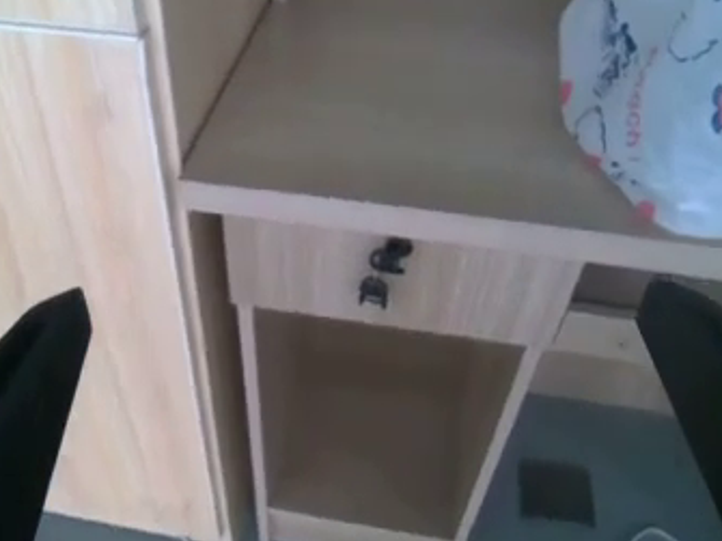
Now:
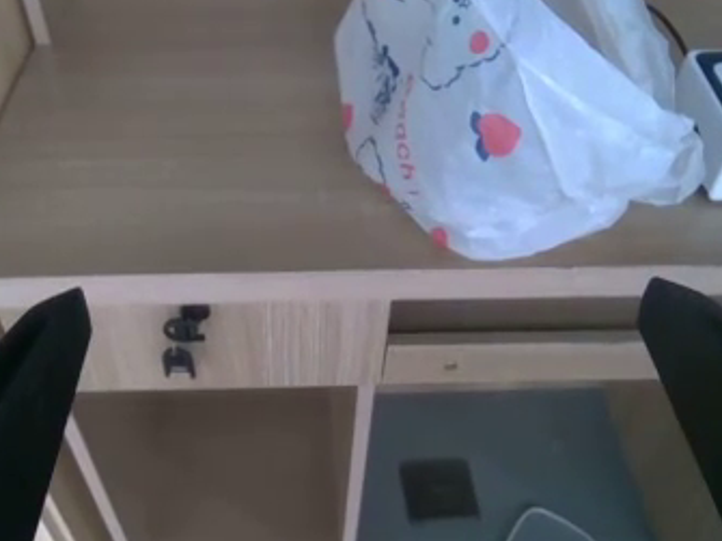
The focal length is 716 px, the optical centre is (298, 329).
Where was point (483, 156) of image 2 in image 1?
[717, 128]
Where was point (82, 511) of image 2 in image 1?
[231, 434]
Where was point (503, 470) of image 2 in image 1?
[624, 486]
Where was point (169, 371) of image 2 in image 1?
[363, 299]
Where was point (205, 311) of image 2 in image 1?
[409, 247]
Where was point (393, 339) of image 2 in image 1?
[574, 305]
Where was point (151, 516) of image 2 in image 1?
[282, 456]
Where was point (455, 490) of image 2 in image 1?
[573, 496]
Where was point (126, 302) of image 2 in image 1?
[340, 227]
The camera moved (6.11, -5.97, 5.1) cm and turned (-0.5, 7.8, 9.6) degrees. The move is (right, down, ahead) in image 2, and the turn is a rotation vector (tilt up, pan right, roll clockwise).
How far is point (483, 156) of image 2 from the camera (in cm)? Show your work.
Match in image 1: (717, 128)
Lens distortion: small
Without the rotation = (717, 128) rotated by (0.5, -7.8, -9.6) degrees = (560, 79)
Parallax in x = 560 - 483 = 77 px
Pixels from centre = 560 - 298 = 262 px
Depth = (focal length * move right - pixels from centre * move ahead) / parallax = (716 * 6.11 - 262 * 5.1) / 77 = (4374.76 - 1336.2) / 77 = 3038.56 / 77 = 39.5 cm
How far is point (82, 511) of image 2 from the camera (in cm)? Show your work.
Match in image 1: (231, 434)
Lens distortion: small
Without the rotation = (231, 434) rotated by (0.5, -7.8, -9.6) degrees = (150, 448)
Parallax in x = 150 - 82 = 68 px
Pixels from centre = 150 - 298 = -148 px
Depth = (focal length * move right - pixels from centre * move ahead) / parallax = (716 * 6.11 - (-148) * 5.1) / 68 = (4374.76 - (-754.8)) / 68 = 5129.56 / 68 = 75.4 cm
